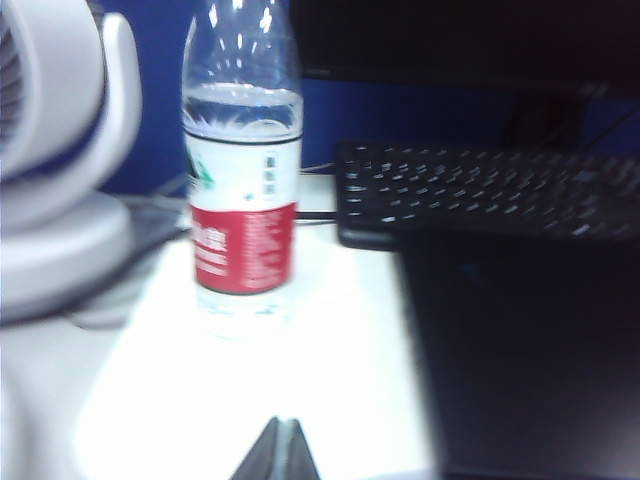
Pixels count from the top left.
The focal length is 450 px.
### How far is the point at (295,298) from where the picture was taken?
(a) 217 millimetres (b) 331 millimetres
b

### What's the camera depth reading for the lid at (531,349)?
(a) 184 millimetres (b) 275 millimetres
b

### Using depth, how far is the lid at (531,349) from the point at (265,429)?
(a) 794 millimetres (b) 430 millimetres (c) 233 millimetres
c

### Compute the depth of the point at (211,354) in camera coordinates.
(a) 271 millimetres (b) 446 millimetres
a

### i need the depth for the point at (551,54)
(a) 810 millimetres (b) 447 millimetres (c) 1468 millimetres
b

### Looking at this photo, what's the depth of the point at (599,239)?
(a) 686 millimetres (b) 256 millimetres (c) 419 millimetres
c

